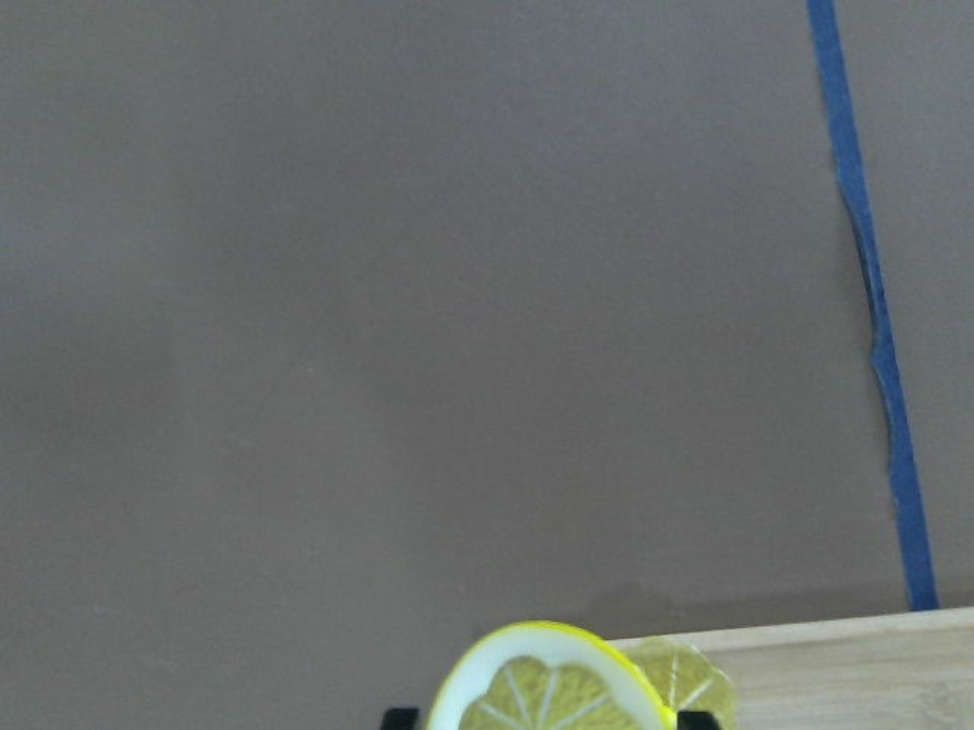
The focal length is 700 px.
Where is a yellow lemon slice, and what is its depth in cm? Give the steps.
Pixel: (536, 676)
Opposite edges: (448, 676), (644, 676)
Apparent size = 644 - 448 = 196 px
Real size: about 4.2 cm
Depth = focal length * real size / apparent size = 700 * 4.2 / 196 = 15.0 cm
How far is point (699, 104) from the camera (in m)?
0.28
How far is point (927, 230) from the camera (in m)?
0.27
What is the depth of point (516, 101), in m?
0.29
